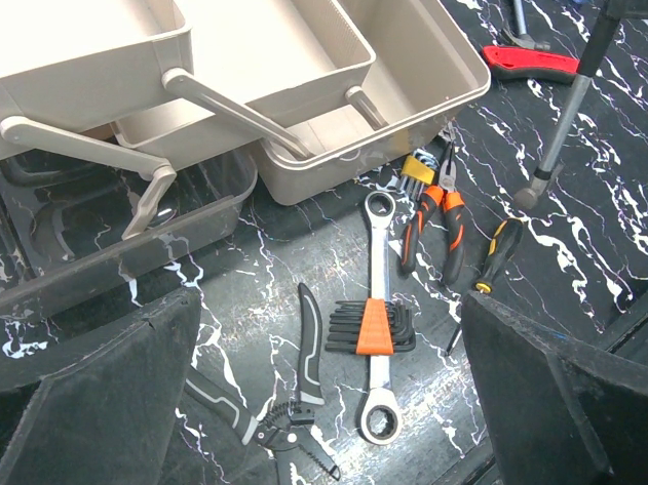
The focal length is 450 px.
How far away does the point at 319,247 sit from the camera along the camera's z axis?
421mm

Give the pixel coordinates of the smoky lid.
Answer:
(84, 243)

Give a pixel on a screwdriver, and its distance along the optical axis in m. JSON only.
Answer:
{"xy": [496, 253], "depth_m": 0.436}

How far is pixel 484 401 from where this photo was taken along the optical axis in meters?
0.126

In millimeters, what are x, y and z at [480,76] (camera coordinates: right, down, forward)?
(138, -147, 387)

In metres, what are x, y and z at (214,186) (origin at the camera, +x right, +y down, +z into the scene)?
(-0.103, -0.053, 0.419)

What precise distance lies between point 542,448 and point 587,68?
34.3cm

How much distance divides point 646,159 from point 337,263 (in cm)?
41.7

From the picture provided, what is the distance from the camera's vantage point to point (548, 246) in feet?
1.520

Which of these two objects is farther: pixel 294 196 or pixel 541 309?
pixel 541 309

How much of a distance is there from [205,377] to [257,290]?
0.276 feet

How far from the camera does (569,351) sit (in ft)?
0.290

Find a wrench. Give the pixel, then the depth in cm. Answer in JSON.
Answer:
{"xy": [380, 271], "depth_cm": 41.5}

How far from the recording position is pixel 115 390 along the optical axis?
0.307 ft

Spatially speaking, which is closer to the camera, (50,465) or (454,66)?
(50,465)

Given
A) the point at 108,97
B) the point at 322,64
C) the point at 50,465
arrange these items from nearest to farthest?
1. the point at 50,465
2. the point at 108,97
3. the point at 322,64

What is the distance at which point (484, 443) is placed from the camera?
1.254ft

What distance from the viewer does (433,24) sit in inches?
16.25

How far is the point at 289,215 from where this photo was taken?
0.426 metres

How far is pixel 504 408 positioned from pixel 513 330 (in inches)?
0.85
